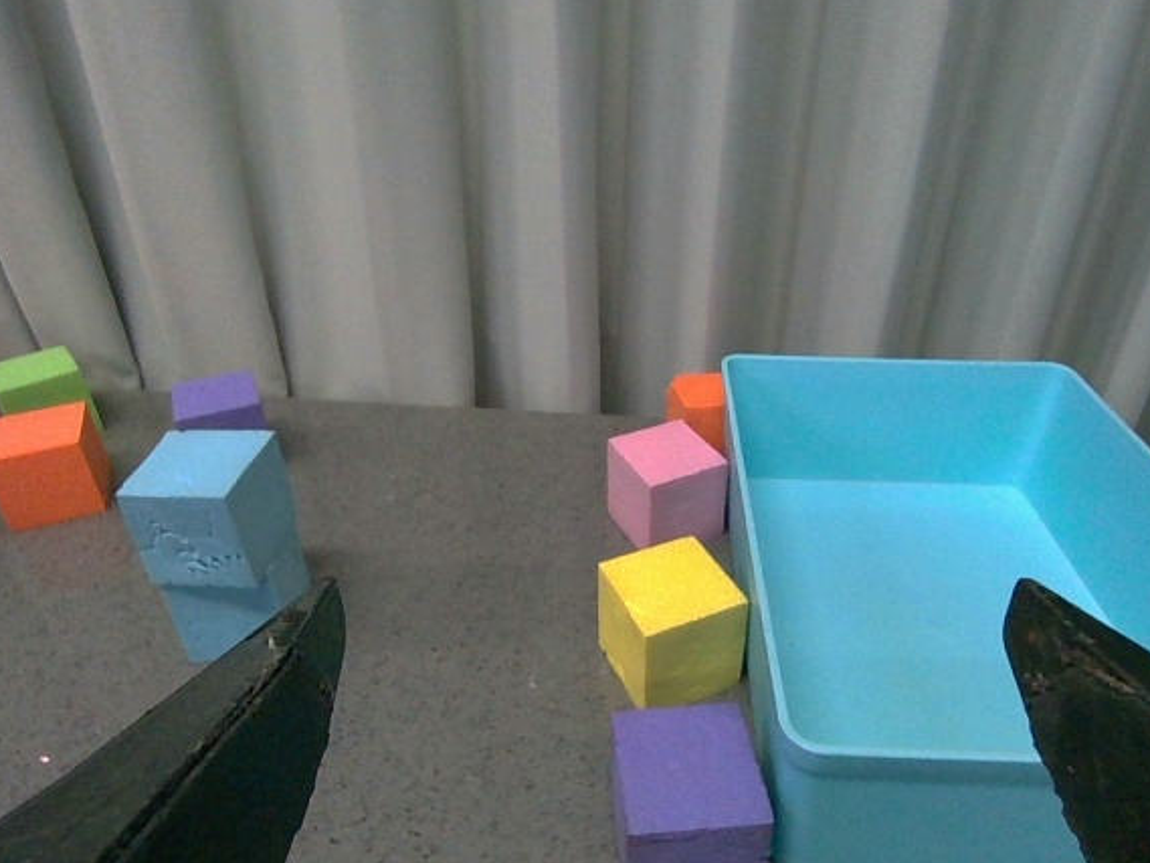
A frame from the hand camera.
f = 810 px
With image rows numbered from the top starting at zero, is the row number of the blue block at <209, 510> larger than that of the purple cube at <694, 809>?

No

Would moving the gripper leftward in the image take it from the purple cube at <694, 809> toward the blue block at <209, 510>?

Yes

A cursor meant for the blue block at <209, 510> was placed on the purple cube at <694, 809> by mistake. Which direction, as seen in this photo, corrects it: right or left?

Left

